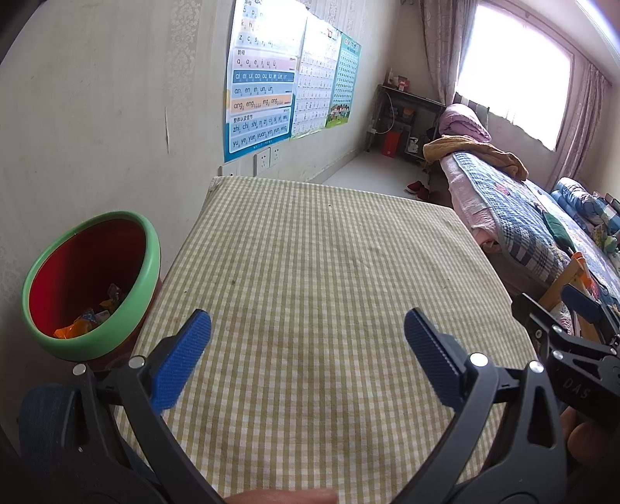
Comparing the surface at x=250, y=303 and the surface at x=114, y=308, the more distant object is the surface at x=114, y=308.
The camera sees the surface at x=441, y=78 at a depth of 175.2 cm.
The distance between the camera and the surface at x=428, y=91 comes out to 197.0 cm.
